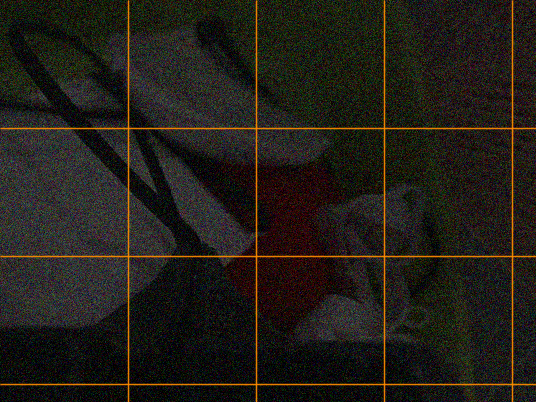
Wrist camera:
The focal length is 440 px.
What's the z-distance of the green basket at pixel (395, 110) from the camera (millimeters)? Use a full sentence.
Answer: Seen from the camera, the green basket at pixel (395, 110) lies at a depth of 265 millimeters.
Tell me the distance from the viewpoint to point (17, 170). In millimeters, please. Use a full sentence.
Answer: The camera's distance to point (17, 170) comes out to 182 millimeters.
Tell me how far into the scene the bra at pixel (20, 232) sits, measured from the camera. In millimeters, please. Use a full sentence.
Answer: In camera coordinates, the bra at pixel (20, 232) has a depth of 178 millimeters.
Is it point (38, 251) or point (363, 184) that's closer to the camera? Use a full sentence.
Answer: Of point (38, 251) and point (363, 184), the camera is closer to point (38, 251).
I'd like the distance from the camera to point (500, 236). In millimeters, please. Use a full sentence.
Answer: In camera coordinates, point (500, 236) has a depth of 342 millimeters.
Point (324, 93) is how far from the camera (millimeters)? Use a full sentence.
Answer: From the lens, point (324, 93) is about 306 millimeters away.
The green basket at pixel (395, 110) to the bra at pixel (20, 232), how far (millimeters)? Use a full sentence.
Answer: The real-world distance between the green basket at pixel (395, 110) and the bra at pixel (20, 232) is approximately 211 millimeters.
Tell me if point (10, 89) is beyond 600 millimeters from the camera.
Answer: no
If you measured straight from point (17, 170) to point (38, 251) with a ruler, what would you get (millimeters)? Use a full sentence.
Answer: The actual distance between point (17, 170) and point (38, 251) is close to 37 millimeters.
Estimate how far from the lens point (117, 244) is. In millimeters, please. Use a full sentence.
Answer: Point (117, 244) is at a depth of 192 millimeters.
